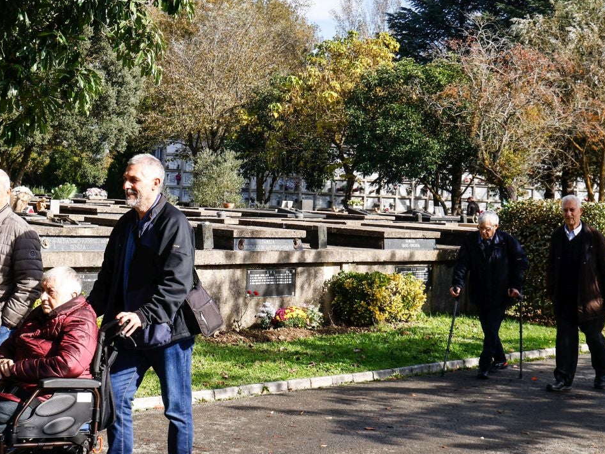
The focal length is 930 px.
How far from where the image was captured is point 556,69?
3780cm

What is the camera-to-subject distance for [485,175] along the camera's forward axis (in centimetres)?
3829

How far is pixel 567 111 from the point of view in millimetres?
37302

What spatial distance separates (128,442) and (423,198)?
50.7 metres

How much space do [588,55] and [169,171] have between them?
25.8 meters

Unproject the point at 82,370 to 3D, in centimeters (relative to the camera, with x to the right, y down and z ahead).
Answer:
(-115, 75, 482)

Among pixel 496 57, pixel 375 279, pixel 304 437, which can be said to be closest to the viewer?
pixel 304 437

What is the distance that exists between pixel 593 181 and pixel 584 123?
21.1ft

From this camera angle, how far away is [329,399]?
8824 mm

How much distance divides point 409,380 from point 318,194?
148 ft

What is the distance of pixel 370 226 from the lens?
19.8 m

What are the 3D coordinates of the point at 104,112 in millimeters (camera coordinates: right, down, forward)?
(-9401, -5442, 43988)

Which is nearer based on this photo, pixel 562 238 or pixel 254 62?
pixel 562 238

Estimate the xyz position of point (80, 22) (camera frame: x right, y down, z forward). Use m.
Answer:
(-2.05, -1.89, 8.53)

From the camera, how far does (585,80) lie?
126 ft

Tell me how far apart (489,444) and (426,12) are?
4619 centimetres

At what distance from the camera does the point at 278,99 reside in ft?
147

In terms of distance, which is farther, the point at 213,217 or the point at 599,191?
the point at 599,191

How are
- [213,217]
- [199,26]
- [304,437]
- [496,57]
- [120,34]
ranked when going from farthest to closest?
[199,26]
[496,57]
[213,217]
[120,34]
[304,437]

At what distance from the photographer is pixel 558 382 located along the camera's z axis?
31.6ft

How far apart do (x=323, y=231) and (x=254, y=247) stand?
1.76 meters

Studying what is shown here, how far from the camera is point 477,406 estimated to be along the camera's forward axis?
8711 millimetres

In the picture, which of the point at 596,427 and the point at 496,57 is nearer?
the point at 596,427
